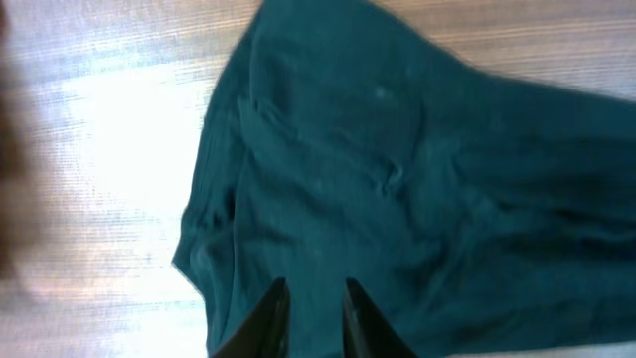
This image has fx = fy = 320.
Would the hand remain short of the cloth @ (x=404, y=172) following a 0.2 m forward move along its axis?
No
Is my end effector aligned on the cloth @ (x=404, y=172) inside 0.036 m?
No
